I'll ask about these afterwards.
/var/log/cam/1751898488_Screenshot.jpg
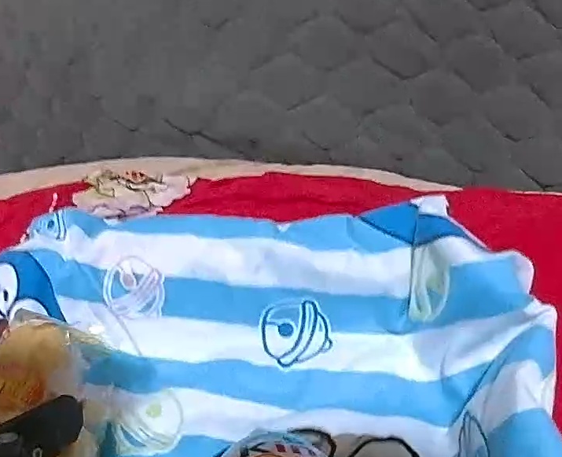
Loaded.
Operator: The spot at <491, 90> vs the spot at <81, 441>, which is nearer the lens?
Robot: spot at <81, 441>
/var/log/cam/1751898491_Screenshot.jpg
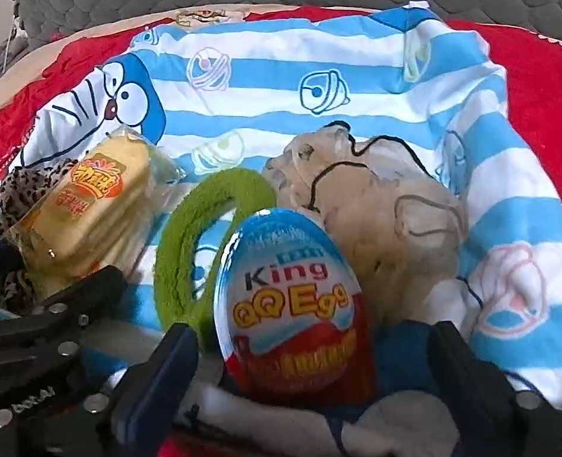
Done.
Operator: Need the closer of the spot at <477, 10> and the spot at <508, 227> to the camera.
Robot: spot at <508, 227>
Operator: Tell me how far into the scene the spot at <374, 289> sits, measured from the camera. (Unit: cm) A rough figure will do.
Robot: 14
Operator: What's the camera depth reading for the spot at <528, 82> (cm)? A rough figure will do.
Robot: 22
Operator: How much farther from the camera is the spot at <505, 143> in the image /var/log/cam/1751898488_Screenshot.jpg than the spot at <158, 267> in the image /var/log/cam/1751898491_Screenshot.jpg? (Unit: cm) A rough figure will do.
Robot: 23
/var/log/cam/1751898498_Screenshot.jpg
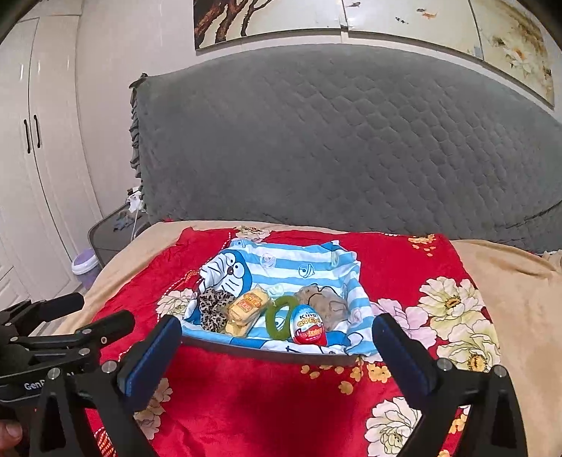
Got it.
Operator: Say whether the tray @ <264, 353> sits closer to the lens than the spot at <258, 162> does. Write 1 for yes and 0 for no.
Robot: 1
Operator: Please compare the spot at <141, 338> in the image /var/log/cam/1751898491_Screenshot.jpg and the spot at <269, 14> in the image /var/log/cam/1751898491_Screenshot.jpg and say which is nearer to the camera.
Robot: spot at <141, 338> in the image /var/log/cam/1751898491_Screenshot.jpg
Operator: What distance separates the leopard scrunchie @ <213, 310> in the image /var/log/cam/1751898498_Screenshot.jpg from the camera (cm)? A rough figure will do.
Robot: 38
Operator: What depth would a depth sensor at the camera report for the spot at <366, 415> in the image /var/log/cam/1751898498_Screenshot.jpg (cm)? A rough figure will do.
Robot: 22
